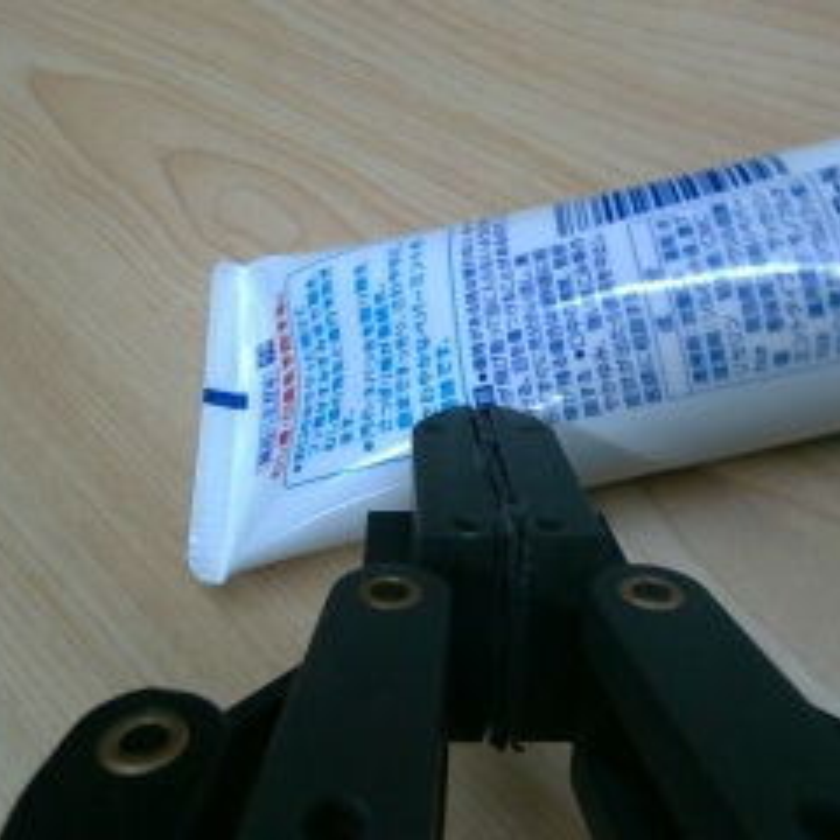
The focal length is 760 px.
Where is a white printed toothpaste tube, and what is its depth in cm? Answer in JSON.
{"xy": [775, 299], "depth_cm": 10.0}
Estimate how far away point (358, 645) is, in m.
0.063
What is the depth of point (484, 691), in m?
0.077
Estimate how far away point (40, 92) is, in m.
0.192
